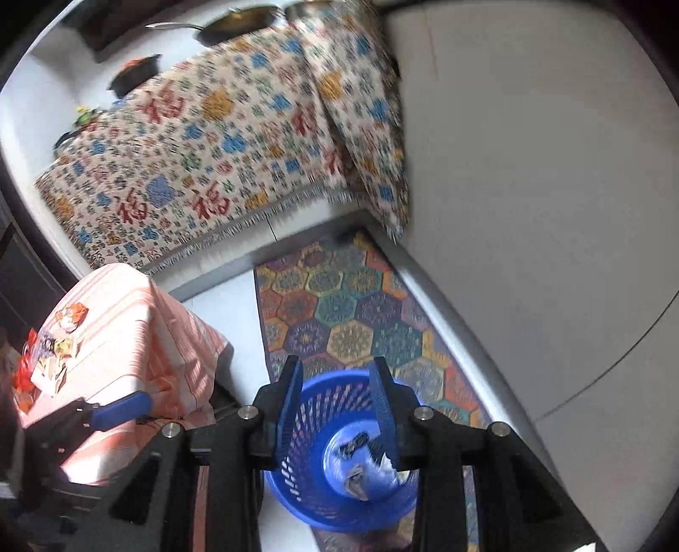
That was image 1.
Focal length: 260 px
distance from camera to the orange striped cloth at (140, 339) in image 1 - 25cm
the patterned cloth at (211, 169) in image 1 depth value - 64cm
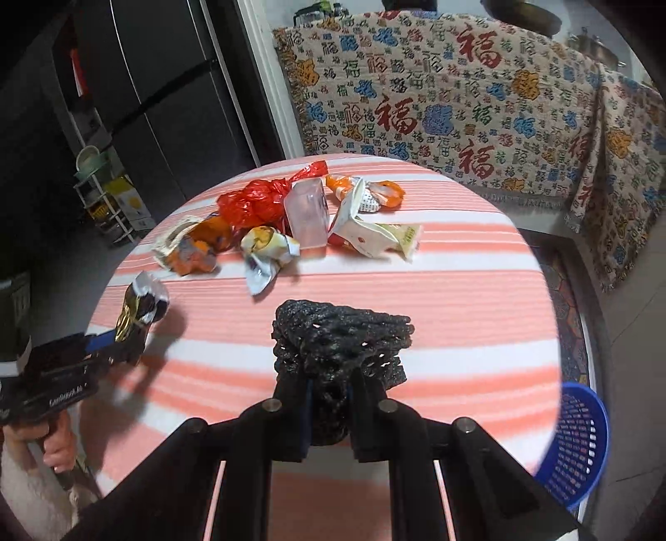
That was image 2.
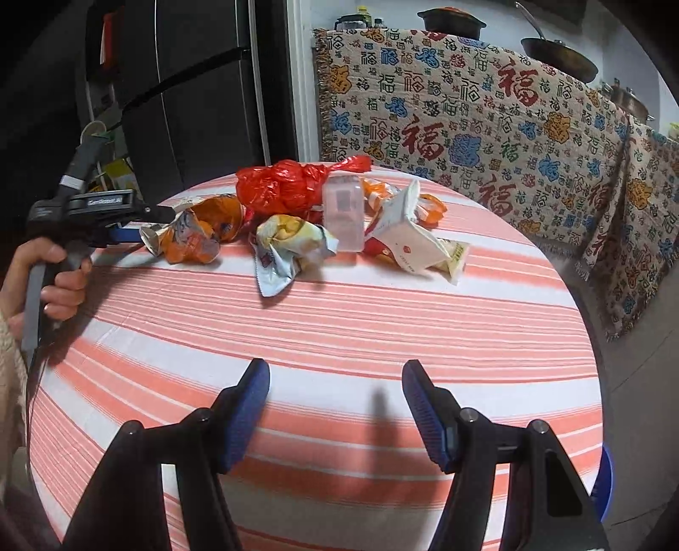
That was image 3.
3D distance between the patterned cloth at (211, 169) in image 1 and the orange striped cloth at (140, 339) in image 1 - 58cm
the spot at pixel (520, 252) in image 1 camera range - 30cm
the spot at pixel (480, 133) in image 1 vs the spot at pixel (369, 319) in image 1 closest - The spot at pixel (480, 133) in image 1
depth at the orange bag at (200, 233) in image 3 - 20cm
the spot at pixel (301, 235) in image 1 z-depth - 95cm
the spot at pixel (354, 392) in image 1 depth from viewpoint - 43cm
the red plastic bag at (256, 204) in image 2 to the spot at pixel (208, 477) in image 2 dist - 24cm
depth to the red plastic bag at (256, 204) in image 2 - 25cm
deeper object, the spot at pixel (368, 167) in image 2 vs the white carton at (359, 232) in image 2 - The spot at pixel (368, 167) in image 2
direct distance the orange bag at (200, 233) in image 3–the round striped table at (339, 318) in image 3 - 14cm
